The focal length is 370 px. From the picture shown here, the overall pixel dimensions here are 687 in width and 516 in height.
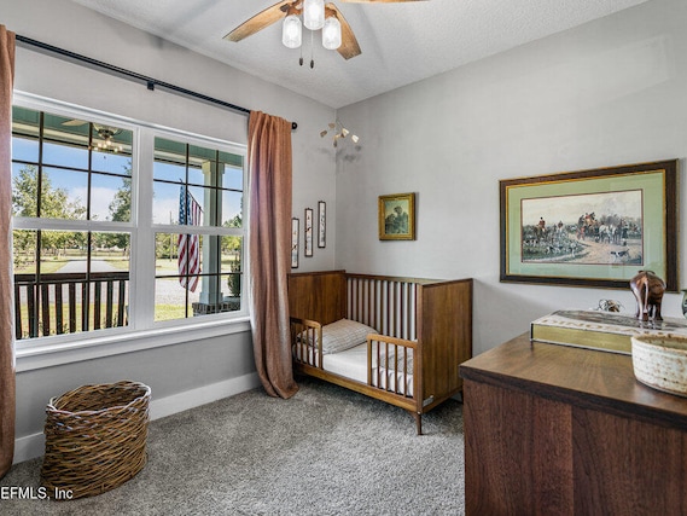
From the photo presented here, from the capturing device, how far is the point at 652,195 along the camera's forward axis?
92.2 inches

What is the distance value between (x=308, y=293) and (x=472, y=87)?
2.22 m

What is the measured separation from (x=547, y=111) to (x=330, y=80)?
178cm

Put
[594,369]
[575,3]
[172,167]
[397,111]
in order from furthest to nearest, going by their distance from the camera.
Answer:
[397,111]
[172,167]
[575,3]
[594,369]

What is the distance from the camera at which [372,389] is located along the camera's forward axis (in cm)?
269

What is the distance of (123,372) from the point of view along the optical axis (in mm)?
2473

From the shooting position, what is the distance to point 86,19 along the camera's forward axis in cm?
228

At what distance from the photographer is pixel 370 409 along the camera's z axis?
9.28 feet

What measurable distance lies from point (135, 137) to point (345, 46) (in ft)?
5.35

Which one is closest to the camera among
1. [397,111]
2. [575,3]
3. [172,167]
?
[575,3]

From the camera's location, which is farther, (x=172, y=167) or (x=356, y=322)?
(x=356, y=322)

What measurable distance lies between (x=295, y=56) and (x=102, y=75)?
1386 mm

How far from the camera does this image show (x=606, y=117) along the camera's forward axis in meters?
2.50

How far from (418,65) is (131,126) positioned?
7.45ft

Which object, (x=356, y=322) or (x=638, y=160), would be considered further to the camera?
(x=356, y=322)

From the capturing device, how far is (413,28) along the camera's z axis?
257 centimetres

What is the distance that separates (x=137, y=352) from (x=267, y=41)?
243 cm

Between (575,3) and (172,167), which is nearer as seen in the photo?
(575,3)

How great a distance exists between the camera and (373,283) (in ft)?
11.9

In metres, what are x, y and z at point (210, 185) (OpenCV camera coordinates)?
(-1.12, -0.61, 3.07)

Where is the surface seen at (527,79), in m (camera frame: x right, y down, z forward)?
(1.35, -1.32, 2.81)

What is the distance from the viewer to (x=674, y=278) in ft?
7.43

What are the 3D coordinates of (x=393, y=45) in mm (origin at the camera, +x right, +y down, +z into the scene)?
(362, -1573, 2774)
